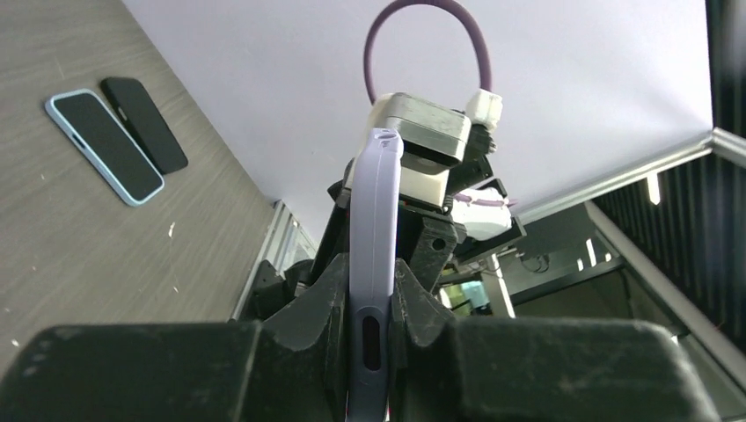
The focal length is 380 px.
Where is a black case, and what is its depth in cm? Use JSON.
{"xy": [125, 92], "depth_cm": 54.3}
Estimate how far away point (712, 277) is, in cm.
332.0
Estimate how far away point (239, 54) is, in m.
0.715
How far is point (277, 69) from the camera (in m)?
0.731
